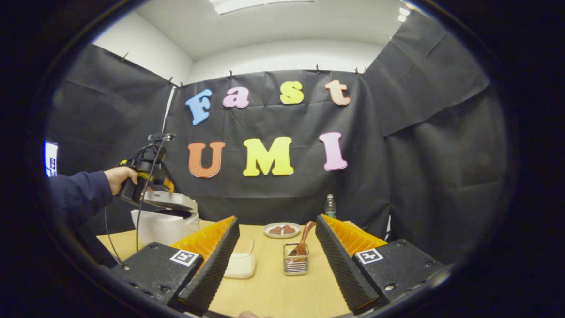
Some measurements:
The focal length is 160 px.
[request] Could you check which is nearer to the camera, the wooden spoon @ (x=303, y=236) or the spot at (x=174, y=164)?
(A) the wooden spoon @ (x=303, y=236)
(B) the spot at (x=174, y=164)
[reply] (A) the wooden spoon @ (x=303, y=236)
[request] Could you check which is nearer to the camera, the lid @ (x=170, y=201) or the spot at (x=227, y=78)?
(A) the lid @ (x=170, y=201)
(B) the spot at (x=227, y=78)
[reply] (A) the lid @ (x=170, y=201)
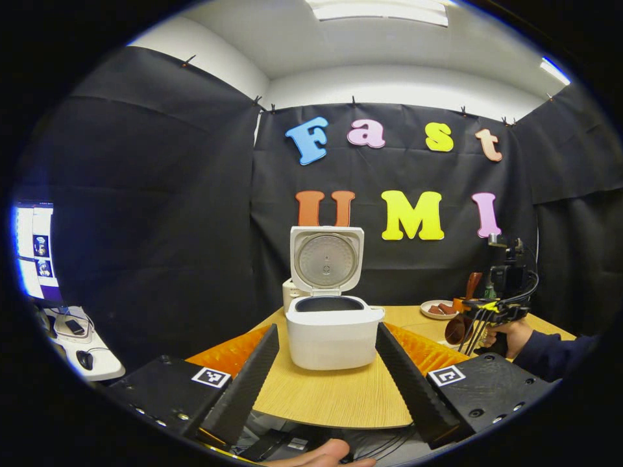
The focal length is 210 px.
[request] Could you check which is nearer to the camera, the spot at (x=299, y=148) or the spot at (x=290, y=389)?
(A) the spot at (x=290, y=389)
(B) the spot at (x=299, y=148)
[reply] (A) the spot at (x=290, y=389)
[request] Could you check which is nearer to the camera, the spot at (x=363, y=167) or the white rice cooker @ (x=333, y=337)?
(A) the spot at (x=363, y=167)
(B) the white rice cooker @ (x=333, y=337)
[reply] (B) the white rice cooker @ (x=333, y=337)
